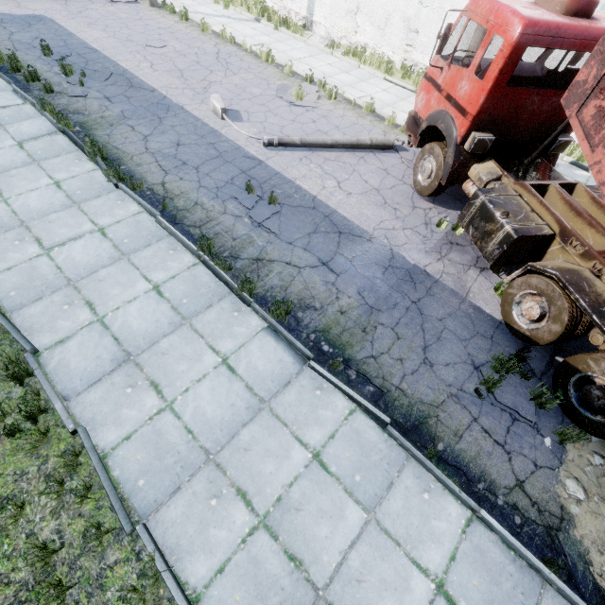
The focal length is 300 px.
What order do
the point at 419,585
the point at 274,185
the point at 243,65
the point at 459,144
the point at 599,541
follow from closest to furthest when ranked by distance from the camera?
the point at 419,585 < the point at 599,541 < the point at 459,144 < the point at 274,185 < the point at 243,65

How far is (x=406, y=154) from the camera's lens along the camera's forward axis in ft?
31.0

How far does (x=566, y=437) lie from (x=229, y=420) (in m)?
5.13

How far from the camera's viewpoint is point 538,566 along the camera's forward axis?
3.71 metres

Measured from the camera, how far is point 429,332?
571cm

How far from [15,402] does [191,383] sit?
7.65 feet

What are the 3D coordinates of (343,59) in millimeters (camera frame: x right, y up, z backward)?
(1871, 11077, -13766)

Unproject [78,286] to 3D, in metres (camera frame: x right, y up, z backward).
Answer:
(-3.98, 0.28, -5.38)

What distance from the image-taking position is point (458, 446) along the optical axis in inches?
180

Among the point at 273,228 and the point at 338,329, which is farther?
the point at 273,228

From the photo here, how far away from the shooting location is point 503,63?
5391mm

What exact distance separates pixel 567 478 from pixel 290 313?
16.0 feet

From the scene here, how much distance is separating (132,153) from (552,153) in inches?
409

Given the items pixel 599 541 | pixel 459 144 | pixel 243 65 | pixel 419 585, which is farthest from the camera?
pixel 243 65

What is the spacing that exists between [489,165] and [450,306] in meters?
3.29

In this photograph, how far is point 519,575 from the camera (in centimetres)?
376

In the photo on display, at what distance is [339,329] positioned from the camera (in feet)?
18.1

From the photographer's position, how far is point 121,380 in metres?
4.54

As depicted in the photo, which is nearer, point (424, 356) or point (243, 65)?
point (424, 356)

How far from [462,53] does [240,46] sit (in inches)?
367

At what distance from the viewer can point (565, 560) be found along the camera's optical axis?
3873 millimetres

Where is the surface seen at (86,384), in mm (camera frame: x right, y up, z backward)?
(-3160, -1196, -4426)

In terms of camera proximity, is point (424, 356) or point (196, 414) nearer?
point (196, 414)
